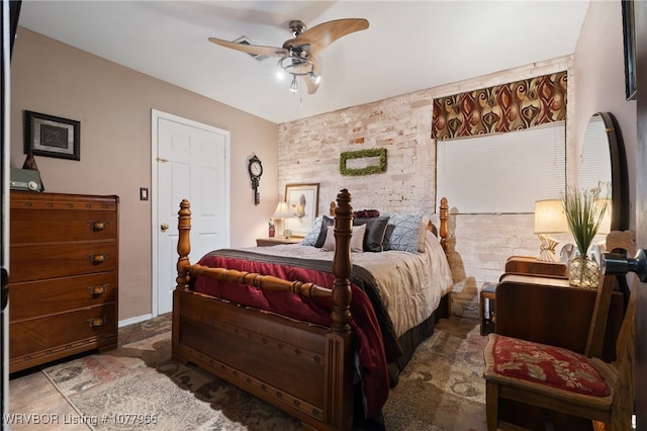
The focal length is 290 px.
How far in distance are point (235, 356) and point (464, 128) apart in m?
3.09

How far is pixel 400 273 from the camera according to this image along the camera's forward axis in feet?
6.71

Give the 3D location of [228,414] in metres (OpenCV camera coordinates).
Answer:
(-0.52, 1.08, 1.60)

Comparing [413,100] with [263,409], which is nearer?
[263,409]

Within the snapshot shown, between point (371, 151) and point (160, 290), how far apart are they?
2.99 meters

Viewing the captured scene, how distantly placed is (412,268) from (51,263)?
8.49 feet

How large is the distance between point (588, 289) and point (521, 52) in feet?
7.54

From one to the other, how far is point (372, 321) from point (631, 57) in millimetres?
1638

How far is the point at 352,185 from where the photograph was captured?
4059 millimetres

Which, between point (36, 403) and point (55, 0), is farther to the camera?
point (55, 0)

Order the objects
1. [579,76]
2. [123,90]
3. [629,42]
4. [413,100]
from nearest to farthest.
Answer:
[629,42] < [579,76] < [123,90] < [413,100]

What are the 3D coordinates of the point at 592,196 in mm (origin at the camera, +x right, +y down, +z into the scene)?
(1682, -117, 1837)

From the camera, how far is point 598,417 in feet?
3.49

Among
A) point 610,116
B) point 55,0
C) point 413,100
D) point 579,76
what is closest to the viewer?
point 610,116

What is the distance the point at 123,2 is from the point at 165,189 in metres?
1.75

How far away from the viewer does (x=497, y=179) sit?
3045 mm

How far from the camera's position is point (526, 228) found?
2.88 metres

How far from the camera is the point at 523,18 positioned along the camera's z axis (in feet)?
7.34

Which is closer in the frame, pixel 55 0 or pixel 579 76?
pixel 55 0

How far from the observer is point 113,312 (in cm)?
236

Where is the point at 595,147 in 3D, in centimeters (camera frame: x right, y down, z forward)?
(173, -43, 187)

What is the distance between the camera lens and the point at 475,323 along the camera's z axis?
9.92ft

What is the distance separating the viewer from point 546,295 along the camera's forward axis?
4.88 ft
